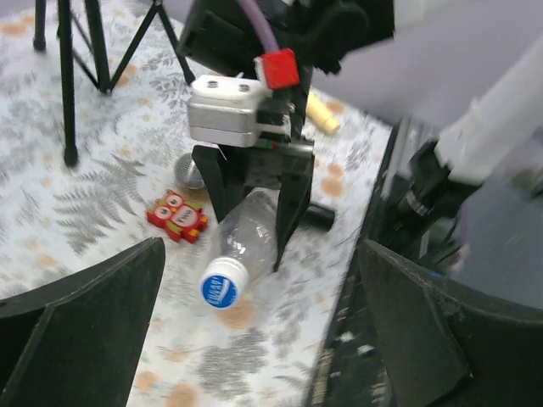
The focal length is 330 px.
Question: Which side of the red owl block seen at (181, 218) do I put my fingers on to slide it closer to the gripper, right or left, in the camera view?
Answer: Left.

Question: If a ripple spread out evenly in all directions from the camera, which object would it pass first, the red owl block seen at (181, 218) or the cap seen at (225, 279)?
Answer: The cap.

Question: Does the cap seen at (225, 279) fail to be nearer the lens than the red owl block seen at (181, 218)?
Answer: No.

